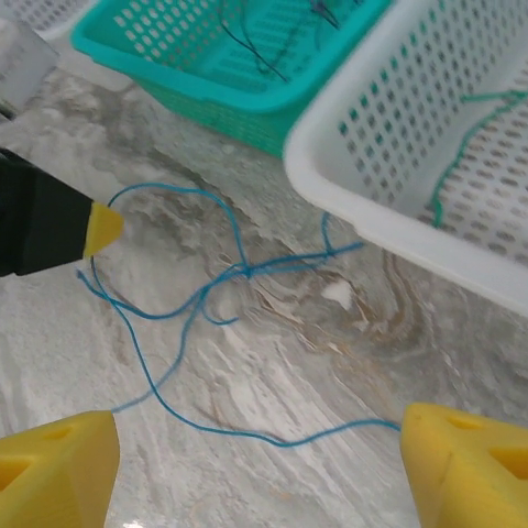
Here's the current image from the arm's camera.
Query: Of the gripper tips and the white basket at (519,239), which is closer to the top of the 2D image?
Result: the white basket at (519,239)
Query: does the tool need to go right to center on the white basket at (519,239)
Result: yes
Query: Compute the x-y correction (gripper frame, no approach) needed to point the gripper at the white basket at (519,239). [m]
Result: 0.160 m to the right, 0.024 m down
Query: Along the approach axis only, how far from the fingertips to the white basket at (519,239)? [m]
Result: 0.169 m
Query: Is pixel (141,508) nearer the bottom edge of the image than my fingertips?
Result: yes
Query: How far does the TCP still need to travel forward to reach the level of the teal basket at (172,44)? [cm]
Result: 41.1 cm
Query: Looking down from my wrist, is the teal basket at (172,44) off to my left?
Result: yes
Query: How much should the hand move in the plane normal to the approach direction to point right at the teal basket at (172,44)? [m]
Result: 0.081 m to the left, 0.089 m up
